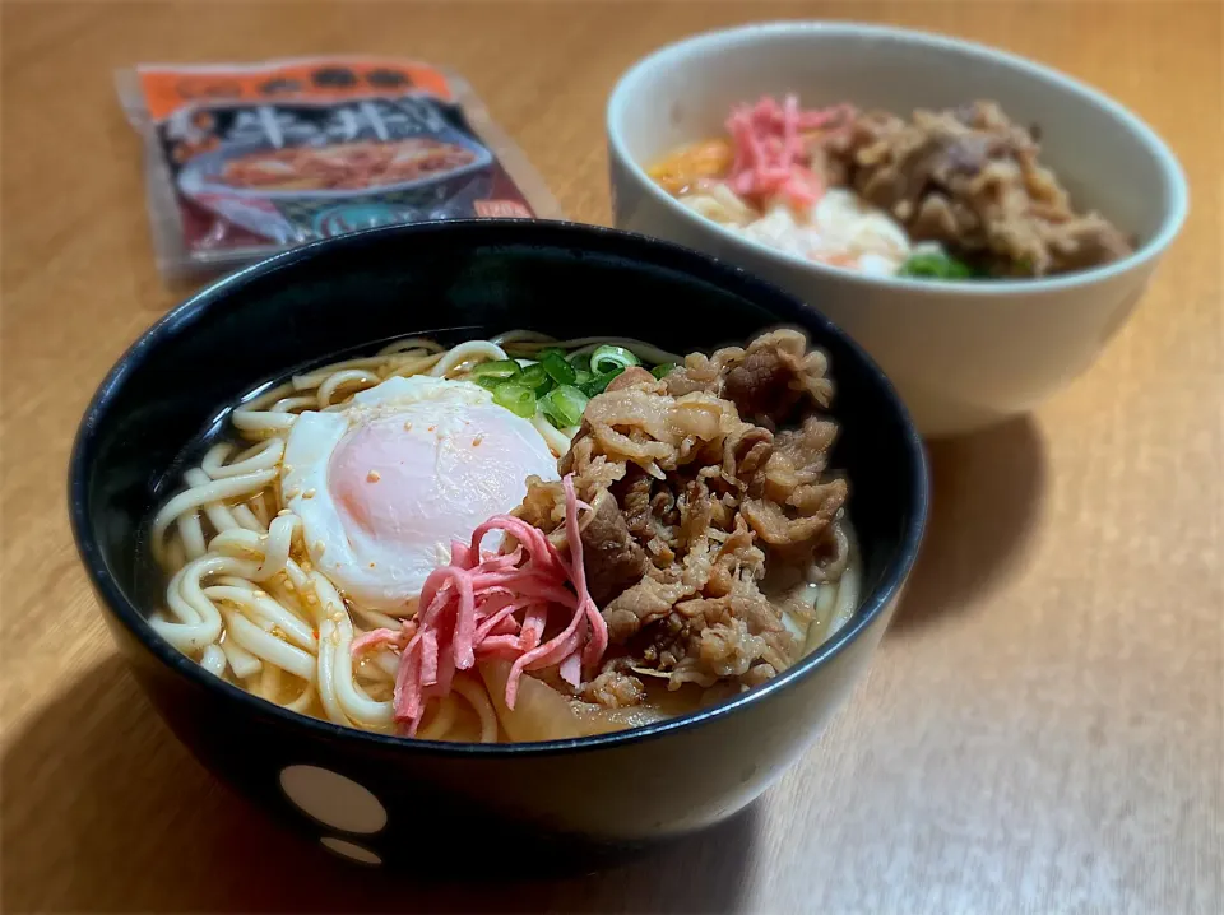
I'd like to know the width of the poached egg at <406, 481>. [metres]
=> Approx. 0.055m
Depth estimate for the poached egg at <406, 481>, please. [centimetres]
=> Approx. 35.9cm
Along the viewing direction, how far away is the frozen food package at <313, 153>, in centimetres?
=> Approx. 50.8cm
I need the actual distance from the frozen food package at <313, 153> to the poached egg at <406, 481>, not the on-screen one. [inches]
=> Approx. 7.3in
